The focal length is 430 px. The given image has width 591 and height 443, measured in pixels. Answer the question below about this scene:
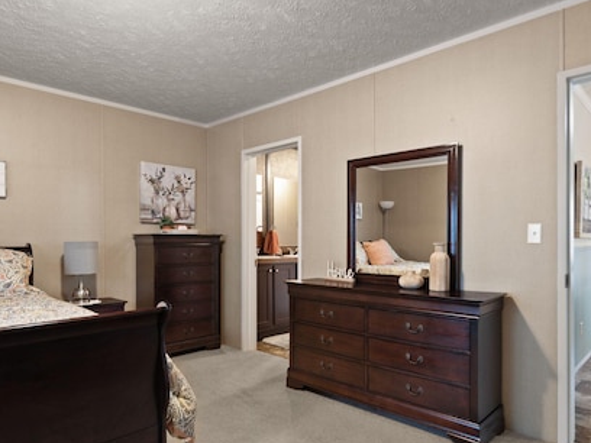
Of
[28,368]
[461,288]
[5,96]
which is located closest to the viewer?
[28,368]

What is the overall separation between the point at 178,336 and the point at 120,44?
2720 mm

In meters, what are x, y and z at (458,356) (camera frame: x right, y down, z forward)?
(0.95, 0.79, 2.47)

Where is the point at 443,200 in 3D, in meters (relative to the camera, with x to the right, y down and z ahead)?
(1.04, -0.14, 3.06)

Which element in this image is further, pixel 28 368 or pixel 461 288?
pixel 461 288

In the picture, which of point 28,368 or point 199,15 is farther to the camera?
point 199,15

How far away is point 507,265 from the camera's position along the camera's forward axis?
273 cm

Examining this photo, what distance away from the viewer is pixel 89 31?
2911mm

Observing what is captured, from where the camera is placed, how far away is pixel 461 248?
296 centimetres

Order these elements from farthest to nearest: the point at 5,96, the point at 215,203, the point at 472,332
the point at 215,203
the point at 5,96
the point at 472,332

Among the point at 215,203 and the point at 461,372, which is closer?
the point at 461,372

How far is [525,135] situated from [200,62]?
236cm

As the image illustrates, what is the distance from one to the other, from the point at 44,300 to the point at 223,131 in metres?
2.68

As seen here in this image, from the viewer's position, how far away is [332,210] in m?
3.83

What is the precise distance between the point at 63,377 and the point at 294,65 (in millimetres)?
2738

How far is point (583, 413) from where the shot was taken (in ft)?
9.45

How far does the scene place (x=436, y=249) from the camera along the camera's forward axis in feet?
9.88

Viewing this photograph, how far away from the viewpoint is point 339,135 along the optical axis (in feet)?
12.4

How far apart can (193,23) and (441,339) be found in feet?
8.08

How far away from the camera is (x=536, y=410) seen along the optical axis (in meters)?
2.53

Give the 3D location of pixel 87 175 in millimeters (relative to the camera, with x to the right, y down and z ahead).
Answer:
(-1987, -427, 4230)

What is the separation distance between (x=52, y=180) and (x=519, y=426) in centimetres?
418

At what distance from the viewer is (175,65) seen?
3.48 m
